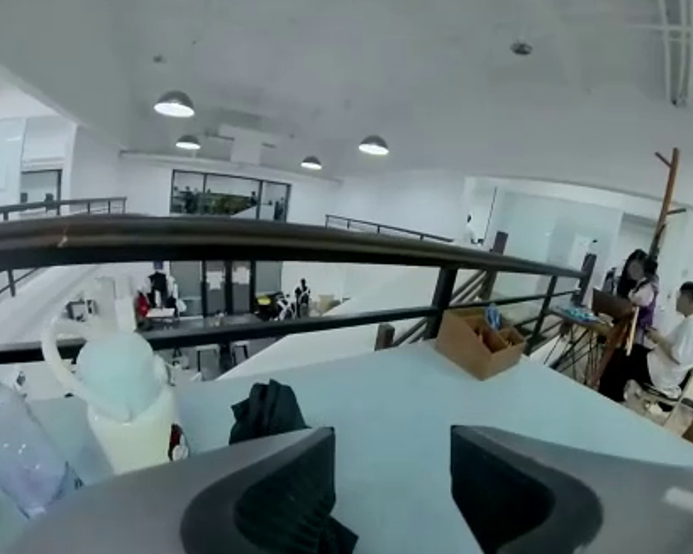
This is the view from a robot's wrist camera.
Which is closer to where the photo was taken from, pixel (161,266) or pixel (505,292)?
Answer:
pixel (505,292)
How far into the scene is the table @ (543,426), counting from the camera (m)? Roughly is fine.
Answer:
0.4
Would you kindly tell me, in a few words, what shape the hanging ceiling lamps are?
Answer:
Dome-shaped
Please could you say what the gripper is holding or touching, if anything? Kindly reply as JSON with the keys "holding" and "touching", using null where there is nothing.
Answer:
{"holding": null, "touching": null}
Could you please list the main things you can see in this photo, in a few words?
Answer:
Railings, tabletop, bottle, cardboard box, black fabric item, lamps, people
